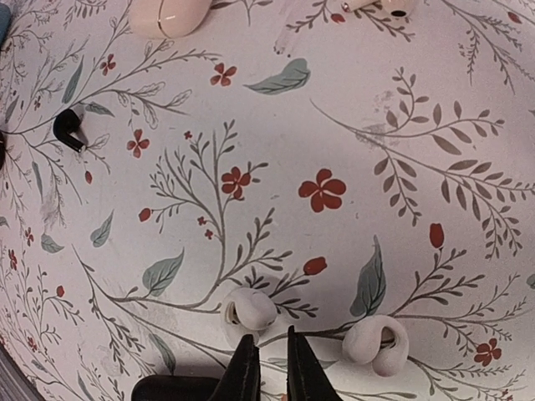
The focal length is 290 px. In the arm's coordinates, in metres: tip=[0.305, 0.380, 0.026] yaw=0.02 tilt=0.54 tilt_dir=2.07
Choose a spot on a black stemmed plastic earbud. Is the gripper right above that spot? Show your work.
Black stemmed plastic earbud: pixel (68, 123)
Going straight down, the gripper lands at: (272, 344)
Error right in the image: about -0.127 m
Error up in the image: about 0.102 m
Image right, in the arm's axes = (cos(yaw), sin(yaw)) = (cos(0.02), sin(0.02)) = (1.000, 0.020)
Image up, in the arm's axes = (-sin(yaw), cos(yaw)) = (-0.020, 1.000)
Move = error right * image right + error up * image up = -0.127 * (1.000, 0.020) + 0.102 * (-0.020, 1.000) = (-0.129, 0.099) m
Goal = tip + move = (0.305, 0.380) + (-0.129, 0.099) = (0.176, 0.479) m
Distance to move = sqrt((-0.129)^2 + 0.099^2) = 0.163 m
Lined up (within 0.02 m)? 0.163 >= 0.02, so no
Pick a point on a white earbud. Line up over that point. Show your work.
White earbud: pixel (361, 346)
Going straight down, the gripper lands at: (272, 344)
Error right in the image: about 0.031 m
Error up in the image: about -0.001 m
Image right, in the arm's axes = (cos(yaw), sin(yaw)) = (cos(0.02), sin(0.02)) = (1.000, 0.020)
Image up, in the arm's axes = (-sin(yaw), cos(yaw)) = (-0.020, 1.000)
Move = error right * image right + error up * image up = 0.031 * (1.000, 0.020) + (-0.001) * (-0.020, 1.000) = (0.031, 0.000) m
Goal = tip + move = (0.305, 0.380) + (0.031, 0.000) = (0.336, 0.380) m
Distance to move = sqrt(0.031^2 + 0.000^2) = 0.031 m
Lined up already (within 0.02 m)? 0.031 >= 0.02, so no
